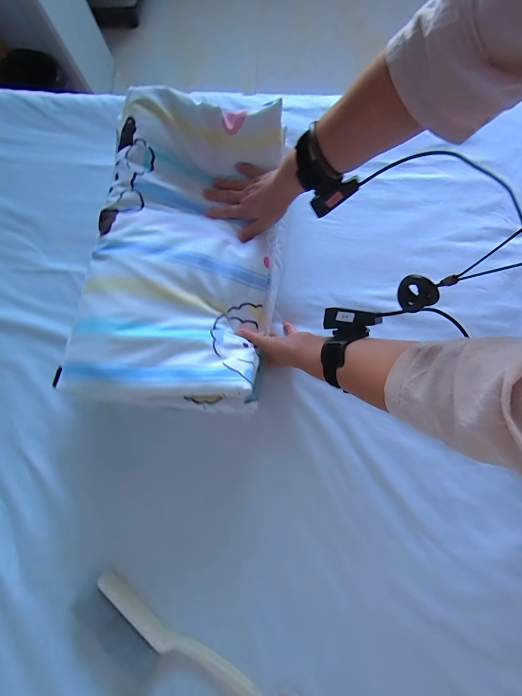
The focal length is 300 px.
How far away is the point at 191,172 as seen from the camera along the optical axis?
19.26 inches

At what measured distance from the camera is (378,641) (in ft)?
1.46

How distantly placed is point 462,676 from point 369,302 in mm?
569

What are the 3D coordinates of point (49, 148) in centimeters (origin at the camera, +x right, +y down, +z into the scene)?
(-41.5, -39.1, 58.7)

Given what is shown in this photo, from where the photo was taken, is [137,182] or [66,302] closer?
[137,182]

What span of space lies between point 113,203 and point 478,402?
521mm

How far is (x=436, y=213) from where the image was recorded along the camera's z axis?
0.55 metres

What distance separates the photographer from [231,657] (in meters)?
0.44

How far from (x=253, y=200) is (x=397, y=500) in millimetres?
526

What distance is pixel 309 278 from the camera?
54.4 cm

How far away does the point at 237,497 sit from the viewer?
504mm

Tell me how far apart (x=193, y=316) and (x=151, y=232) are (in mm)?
140

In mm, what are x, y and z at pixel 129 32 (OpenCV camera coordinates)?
(-594, -1428, 1354)

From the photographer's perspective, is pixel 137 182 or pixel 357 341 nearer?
pixel 357 341

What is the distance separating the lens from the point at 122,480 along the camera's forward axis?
0.50 meters

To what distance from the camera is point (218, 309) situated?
0.45m

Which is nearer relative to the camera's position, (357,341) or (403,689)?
(357,341)

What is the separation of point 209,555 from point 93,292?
43.4cm

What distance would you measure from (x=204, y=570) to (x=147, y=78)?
213.6 cm

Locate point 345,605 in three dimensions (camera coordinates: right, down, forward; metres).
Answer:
(0.128, 0.393, 0.456)

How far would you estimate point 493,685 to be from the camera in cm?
42.6
